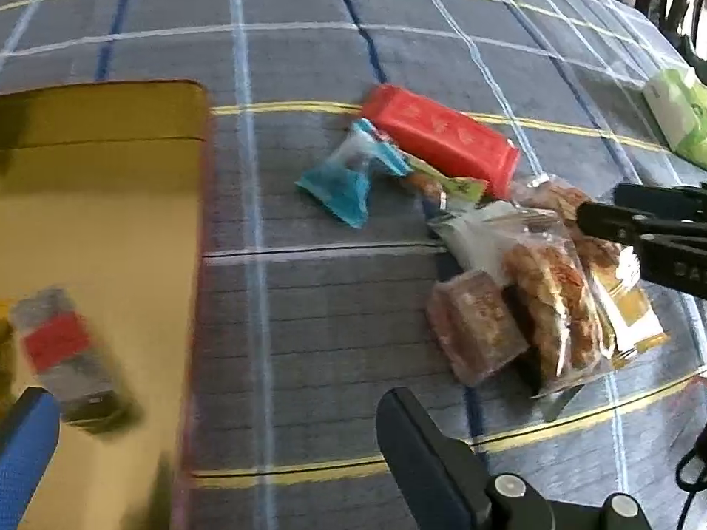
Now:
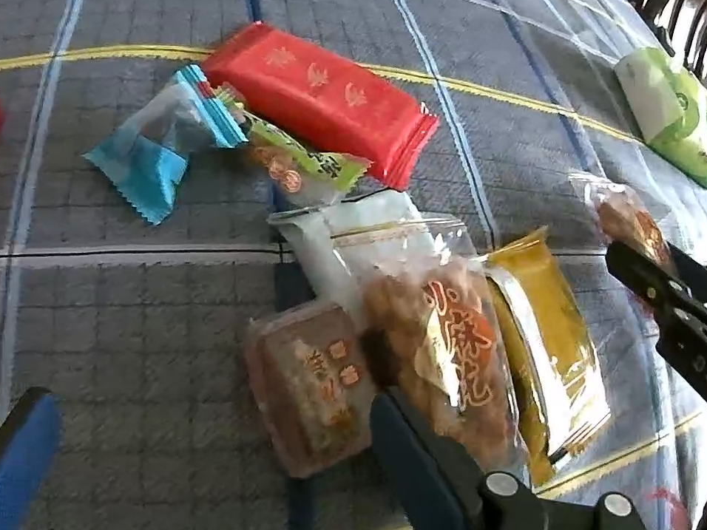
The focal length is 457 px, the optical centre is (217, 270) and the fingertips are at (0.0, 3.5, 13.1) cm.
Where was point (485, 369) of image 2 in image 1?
[579, 300]
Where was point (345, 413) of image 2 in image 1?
[500, 335]
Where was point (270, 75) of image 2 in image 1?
[409, 124]
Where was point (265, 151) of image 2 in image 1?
[420, 177]
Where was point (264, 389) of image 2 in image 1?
[447, 327]
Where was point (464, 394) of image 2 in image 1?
[568, 315]
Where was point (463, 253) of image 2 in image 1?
[559, 233]
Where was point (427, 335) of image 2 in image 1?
[545, 278]
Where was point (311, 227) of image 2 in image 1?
[458, 225]
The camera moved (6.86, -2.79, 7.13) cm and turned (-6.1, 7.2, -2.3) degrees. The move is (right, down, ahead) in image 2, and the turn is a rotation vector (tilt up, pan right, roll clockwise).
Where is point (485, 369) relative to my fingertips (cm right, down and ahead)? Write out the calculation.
Same point in image 1: (579, 300)
Lens distortion: significant, but it mostly cancels in the depth
Without the rotation = (579, 300) rotated by (6.1, -7.2, 2.3) degrees = (492, 263)
Shift in y = 263 − 369 = -106 px
Pixels from centre = 263 − 270 = -7 px
Depth = (focal length × move down − pixels from centre × move ahead) / shift = (457 × (-2.79) − (-7) × 7.13) / (-106) = (-1275.03 − (-49.91)) / (-106) = -1225.12 / (-106) = 11.6 cm
Right of the camera ≈ 7.9 cm
Down from the camera ≈ 2.9 cm
Offset = (right, down, depth) − fingertips = (7.9, 2.9, 11.6) − (0.0, 3.5, 13.1) = (7.9, -0.6, -1.5) cm
Between the fingers? no
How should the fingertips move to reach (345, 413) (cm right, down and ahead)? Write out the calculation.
Same point in image 1: (500, 335)
Lens distortion: significant, but it mostly cancels in the depth
Without the rotation = (500, 335) rotated by (6.1, -7.2, 2.3) degrees = (422, 293)
Shift in y = 293 − 413 = -120 px
Pixels from centre = 293 − 270 = 23 px
Depth = (focal length × move down − pixels from centre × move ahead) / shift = (457 × (-2.79) − 23 × 7.13) / (-120) = (-1275.03 − 163.99) / (-120) = -1439.02 / (-120) = 12.0 cm
Right of the camera ≈ 3.6 cm
Down from the camera ≈ 4.0 cm
Offset = (right, down, depth) − fingertips = (3.6, 4.0, 12.0) − (0.0, 3.5, 13.1) = (3.6, 0.5, -1.1) cm
Between the fingers? maybe
